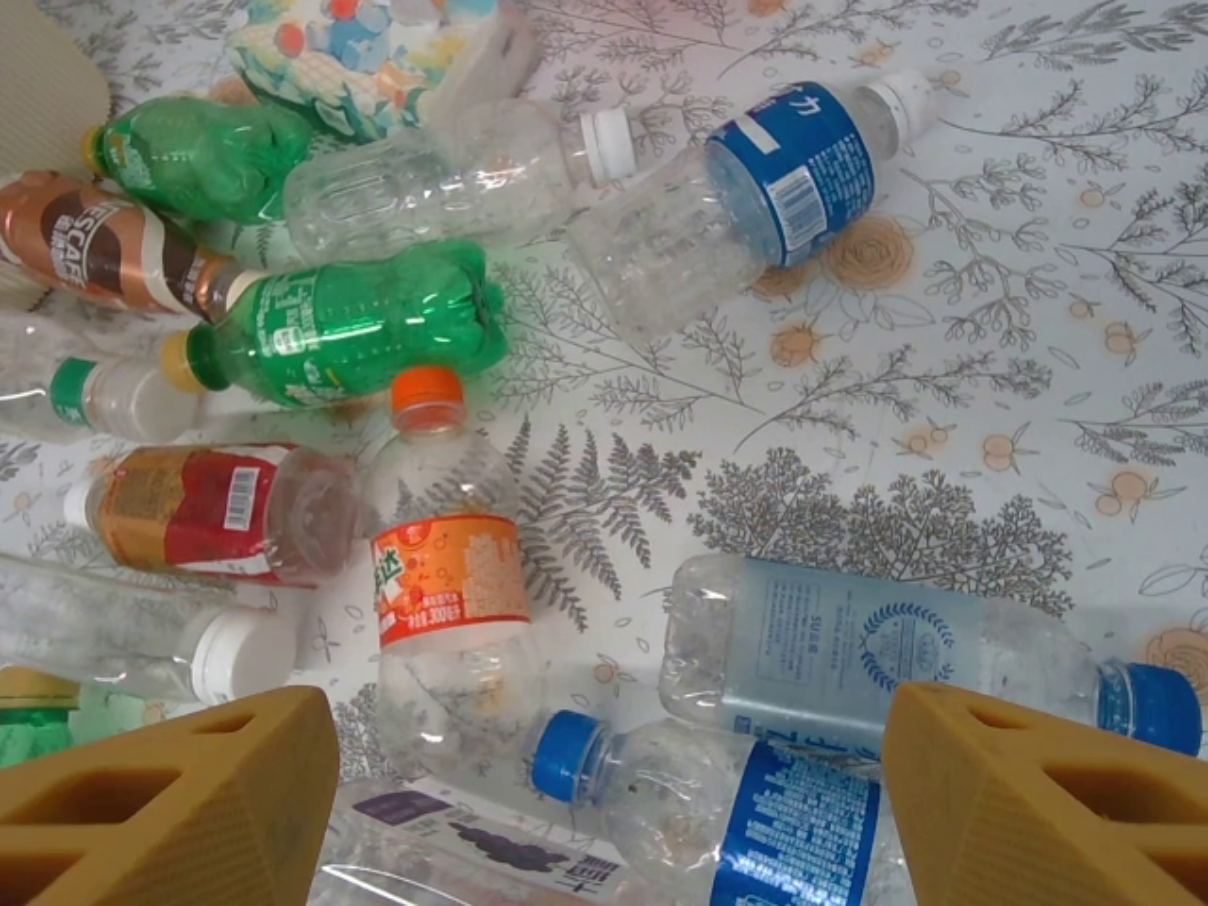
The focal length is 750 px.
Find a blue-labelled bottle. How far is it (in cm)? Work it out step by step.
Position in the image: (752, 199)
Endpoints: (598, 290), (931, 93)
Size in the image = √((931 - 598)² + (290 - 93)²) = 387 px
True size ≈ 16.1 cm
Depth = focal length · true size / size in the image = 750 · 16.1 / 387 = 31.2 cm
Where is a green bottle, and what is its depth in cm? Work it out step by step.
Position in the image: (199, 159)
Endpoints: (190, 216), (201, 100)
Size in the image = √((201 - 190)² + (216 - 100)²) = 117 px
True size ≈ 5.8 cm
Depth = focal length · true size / size in the image = 750 · 5.8 / 117 = 37.2 cm
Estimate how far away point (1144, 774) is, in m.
0.069
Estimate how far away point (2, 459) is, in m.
0.404
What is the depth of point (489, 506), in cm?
29.7
